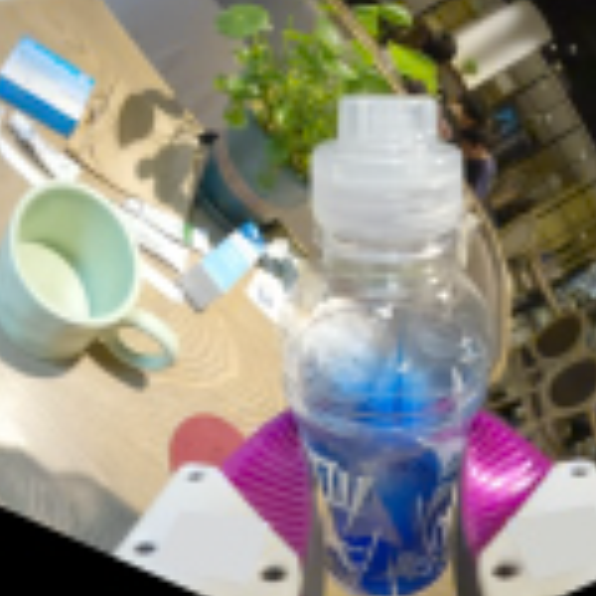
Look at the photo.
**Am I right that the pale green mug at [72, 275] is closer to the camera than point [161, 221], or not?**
Yes.

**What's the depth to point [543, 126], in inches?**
193.2 inches.

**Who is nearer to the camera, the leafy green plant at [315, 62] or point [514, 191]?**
The leafy green plant at [315, 62].

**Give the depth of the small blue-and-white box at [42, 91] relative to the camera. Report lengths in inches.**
12.3 inches.

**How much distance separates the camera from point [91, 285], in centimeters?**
31.0 centimeters.

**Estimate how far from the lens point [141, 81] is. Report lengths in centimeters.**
48.3 centimeters.

